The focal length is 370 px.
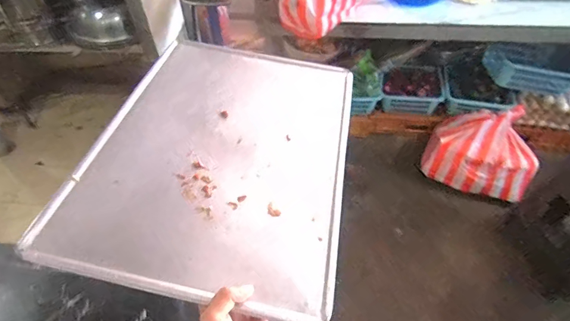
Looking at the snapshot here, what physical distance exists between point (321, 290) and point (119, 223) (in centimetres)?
23.9

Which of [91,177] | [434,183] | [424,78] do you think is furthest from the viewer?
[424,78]

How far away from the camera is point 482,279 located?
1490 mm

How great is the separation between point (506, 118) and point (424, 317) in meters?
0.937

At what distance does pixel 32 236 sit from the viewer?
0.386 m

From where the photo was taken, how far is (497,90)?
1811 millimetres

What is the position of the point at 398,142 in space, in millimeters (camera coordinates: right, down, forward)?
(578, -94, 1926)

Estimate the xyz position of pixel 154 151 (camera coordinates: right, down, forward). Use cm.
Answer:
(-17.6, -1.2, 49.6)

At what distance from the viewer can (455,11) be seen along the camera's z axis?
64.77 inches

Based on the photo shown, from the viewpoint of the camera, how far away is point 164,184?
0.464 meters

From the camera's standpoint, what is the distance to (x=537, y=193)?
1471mm

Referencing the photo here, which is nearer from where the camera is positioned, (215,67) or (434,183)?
(215,67)

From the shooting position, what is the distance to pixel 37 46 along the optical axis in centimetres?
203.9

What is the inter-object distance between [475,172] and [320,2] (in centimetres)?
99.9

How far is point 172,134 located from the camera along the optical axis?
1.709 ft

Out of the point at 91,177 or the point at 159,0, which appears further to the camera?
the point at 159,0

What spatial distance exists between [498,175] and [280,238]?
1.544 metres

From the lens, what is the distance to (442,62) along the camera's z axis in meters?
1.902

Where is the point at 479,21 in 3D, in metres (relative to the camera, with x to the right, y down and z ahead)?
(0.876, -0.628, 1.718)

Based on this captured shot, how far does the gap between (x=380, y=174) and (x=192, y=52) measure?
4.785ft

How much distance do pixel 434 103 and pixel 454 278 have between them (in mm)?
831

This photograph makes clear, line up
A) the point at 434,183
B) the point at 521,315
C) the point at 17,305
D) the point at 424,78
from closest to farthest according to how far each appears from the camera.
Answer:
the point at 17,305 < the point at 521,315 < the point at 434,183 < the point at 424,78

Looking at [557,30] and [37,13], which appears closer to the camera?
[557,30]
